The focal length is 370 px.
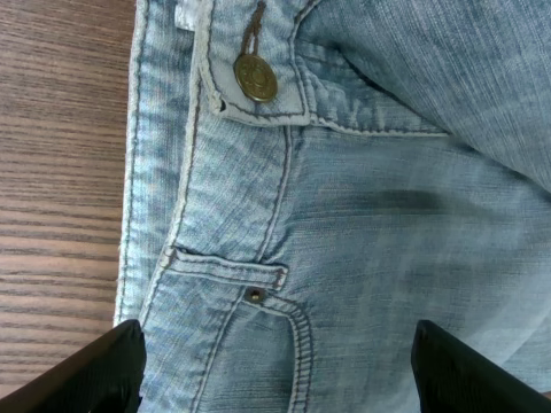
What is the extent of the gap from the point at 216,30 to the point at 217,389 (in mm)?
157

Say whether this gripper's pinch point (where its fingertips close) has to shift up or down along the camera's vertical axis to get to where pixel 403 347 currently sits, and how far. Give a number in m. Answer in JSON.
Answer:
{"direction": "down", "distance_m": 0.043}

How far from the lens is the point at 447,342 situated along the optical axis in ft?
0.255

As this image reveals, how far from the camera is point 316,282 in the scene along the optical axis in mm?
173

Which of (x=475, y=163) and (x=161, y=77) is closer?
(x=161, y=77)

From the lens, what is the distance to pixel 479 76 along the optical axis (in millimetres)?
125

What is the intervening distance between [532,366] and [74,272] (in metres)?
0.297

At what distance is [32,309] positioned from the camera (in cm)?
15.7

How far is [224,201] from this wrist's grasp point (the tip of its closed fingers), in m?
0.064

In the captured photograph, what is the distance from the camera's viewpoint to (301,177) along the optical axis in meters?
0.151

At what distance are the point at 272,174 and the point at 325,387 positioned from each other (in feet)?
0.405

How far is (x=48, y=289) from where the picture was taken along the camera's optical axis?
0.511 feet

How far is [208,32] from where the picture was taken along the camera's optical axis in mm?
128

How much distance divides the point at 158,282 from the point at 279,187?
61 millimetres

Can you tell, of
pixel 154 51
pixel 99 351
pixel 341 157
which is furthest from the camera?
pixel 341 157

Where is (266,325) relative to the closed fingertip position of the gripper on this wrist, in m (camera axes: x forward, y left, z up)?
(0.077, 0.005, -0.021)

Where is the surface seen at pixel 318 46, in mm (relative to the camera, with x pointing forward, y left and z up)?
(140, -16, 60)

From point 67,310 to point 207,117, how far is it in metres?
0.105

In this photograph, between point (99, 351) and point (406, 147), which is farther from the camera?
point (406, 147)

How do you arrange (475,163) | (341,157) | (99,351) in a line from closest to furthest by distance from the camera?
(99,351) < (341,157) < (475,163)

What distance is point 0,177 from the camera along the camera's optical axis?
137 millimetres

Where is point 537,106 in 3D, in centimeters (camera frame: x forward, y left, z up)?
(13.1, -9.4, 3.6)

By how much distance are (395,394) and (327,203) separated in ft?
0.407

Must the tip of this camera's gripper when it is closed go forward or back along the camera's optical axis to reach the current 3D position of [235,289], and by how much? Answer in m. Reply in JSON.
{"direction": "forward", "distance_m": 0.064}

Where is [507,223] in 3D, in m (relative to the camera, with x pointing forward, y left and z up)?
(0.195, -0.124, -0.009)

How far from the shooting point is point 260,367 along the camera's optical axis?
0.183 meters

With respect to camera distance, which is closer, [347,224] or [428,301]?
[347,224]
